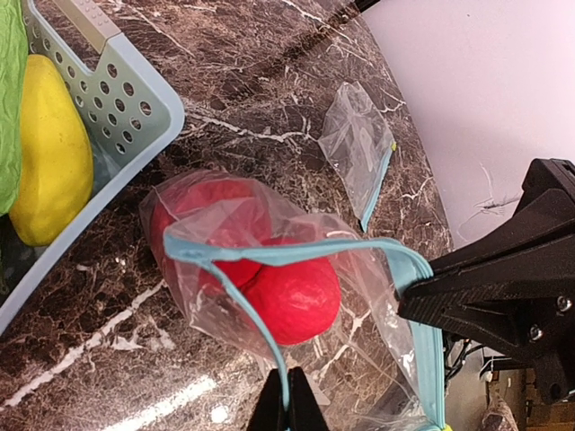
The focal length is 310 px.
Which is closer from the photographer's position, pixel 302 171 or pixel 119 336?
pixel 119 336

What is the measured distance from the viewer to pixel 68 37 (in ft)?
0.587

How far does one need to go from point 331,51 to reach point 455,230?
50.2 cm

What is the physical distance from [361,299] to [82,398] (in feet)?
0.962

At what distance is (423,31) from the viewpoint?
0.600 m

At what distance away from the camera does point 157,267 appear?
19.8cm

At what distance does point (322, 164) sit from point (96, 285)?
0.869 ft

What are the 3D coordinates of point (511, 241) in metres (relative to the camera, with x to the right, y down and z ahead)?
(0.083, 0.009, 0.088)

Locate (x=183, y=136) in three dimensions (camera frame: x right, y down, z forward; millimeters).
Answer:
(-78, -65, 236)

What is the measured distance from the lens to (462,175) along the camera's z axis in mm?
625

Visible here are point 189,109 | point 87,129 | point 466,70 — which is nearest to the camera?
point 87,129

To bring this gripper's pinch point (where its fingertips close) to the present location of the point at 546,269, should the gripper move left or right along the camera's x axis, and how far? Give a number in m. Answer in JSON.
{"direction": "right", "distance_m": 0.086}

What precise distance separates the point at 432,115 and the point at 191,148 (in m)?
0.619

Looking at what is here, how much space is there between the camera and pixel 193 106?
0.816ft

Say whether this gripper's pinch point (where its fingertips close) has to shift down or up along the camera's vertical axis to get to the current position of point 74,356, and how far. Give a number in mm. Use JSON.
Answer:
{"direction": "down", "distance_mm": 31}

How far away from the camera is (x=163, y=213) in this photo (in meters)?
0.162

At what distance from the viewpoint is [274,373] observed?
3.35 inches

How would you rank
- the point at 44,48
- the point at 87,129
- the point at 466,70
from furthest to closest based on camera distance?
the point at 466,70, the point at 87,129, the point at 44,48

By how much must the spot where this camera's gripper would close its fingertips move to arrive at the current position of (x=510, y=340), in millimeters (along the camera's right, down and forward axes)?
(93, -3, 3)

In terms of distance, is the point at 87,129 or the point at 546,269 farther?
the point at 87,129

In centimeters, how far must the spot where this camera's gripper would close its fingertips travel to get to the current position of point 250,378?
15.2

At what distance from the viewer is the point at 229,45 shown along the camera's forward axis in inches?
11.62

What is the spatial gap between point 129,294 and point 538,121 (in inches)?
29.58

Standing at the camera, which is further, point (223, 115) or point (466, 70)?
point (466, 70)

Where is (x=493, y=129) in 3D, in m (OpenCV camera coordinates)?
(0.471, -0.191, 0.547)

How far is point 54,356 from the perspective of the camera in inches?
5.40

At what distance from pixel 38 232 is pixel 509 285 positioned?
0.626 ft
